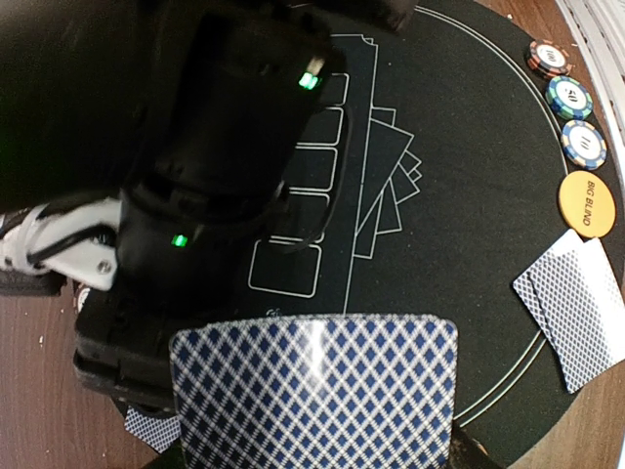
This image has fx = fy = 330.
Measure the straight-line distance from pixel (96,246) to pixel (132,191). In m, please. Number only. 0.039
Is pixel (167,167) at a shallower depth than pixel (96,246)? Yes or no? Yes
I need to know: is pixel (132,191) nearer the camera than pixel (66,334) is? Yes or no? Yes
